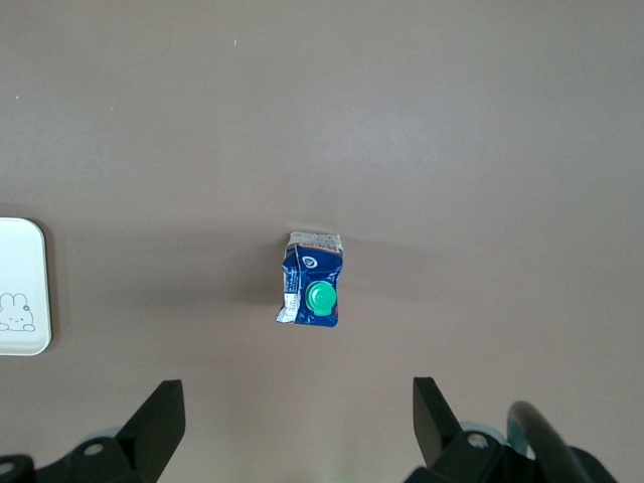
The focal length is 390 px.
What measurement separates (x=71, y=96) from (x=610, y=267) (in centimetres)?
86.4

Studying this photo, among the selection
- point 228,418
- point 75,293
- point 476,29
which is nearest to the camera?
point 476,29

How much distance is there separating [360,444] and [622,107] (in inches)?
26.51

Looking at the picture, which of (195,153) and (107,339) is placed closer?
(195,153)

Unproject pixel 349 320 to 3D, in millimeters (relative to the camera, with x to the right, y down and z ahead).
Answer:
(40, 124, 625)

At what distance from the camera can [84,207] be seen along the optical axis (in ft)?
1.928

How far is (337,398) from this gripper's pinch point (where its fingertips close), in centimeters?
52.4

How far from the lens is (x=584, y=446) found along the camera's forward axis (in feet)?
2.198

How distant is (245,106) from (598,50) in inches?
20.51

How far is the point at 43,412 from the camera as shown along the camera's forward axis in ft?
2.109

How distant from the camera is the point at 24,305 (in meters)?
0.606

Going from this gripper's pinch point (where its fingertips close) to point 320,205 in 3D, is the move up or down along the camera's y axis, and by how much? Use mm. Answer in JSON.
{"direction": "up", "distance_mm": 116}

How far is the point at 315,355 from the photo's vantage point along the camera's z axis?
2.079ft

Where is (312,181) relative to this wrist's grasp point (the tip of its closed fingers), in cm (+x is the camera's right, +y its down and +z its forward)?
(-0.7, -15.2, 42.4)

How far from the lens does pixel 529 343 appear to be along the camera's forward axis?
0.636 m

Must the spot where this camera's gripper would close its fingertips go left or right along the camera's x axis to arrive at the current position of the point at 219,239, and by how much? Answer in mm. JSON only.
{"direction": "left", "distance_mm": 150}

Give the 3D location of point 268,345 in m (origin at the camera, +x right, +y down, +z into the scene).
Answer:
(-0.091, 0.166, 0.629)

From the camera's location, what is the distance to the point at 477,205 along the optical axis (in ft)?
1.959

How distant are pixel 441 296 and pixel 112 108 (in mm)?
574

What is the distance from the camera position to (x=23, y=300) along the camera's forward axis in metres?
0.605

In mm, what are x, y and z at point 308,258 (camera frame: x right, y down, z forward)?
(-18, 17, 435)

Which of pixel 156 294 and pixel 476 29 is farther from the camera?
pixel 156 294

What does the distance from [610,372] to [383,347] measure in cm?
38.7

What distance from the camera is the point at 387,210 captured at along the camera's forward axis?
1.957ft

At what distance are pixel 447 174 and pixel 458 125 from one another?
7.4 centimetres

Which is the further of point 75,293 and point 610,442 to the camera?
point 610,442

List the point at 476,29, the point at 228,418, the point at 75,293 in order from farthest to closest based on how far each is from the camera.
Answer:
the point at 228,418
the point at 75,293
the point at 476,29
